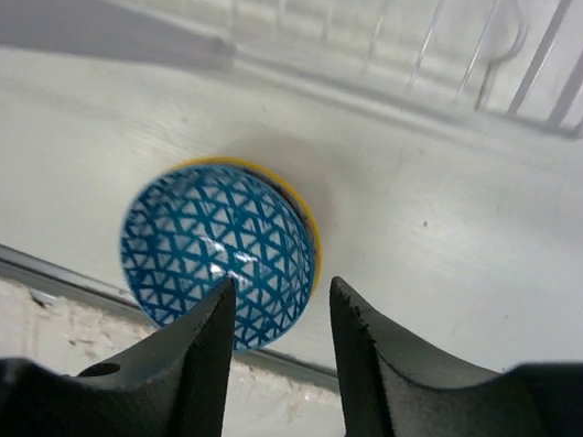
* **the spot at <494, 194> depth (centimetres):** 28.5
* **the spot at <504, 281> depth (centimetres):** 30.0
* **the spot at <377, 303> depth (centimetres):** 31.9
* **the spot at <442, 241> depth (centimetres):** 29.9
